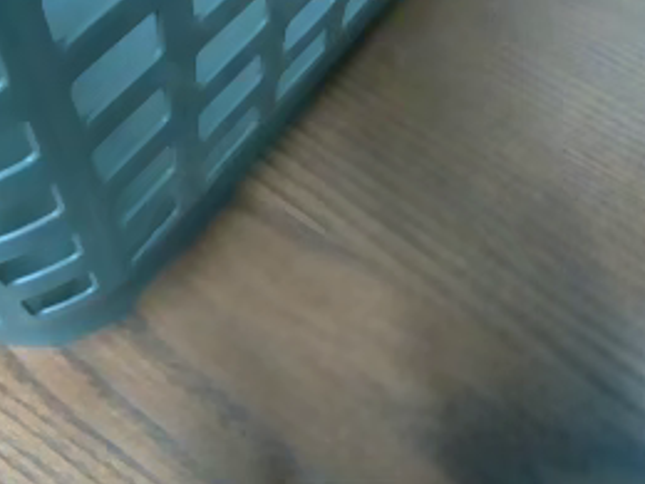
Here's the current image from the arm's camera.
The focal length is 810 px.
Q: Is point (276, 16) nearer to the camera than point (452, 172), or the other way round?
A: The nearer one is point (276, 16).
Q: Tell me by how much point (475, 207) is farther from the camera than point (343, 445). Report lengths in inches.
A: It's 1.6 inches farther away.
Q: Give the depth of point (497, 234) relative to the camera. Report lengths in inches.
A: 10.7 inches from the camera.
Q: distance camera point (298, 368)
Report lengths in inches.
A: About 9.7 inches.
Q: Depth to point (204, 274), please. Report lengths in inches.
A: Its depth is about 10.3 inches.
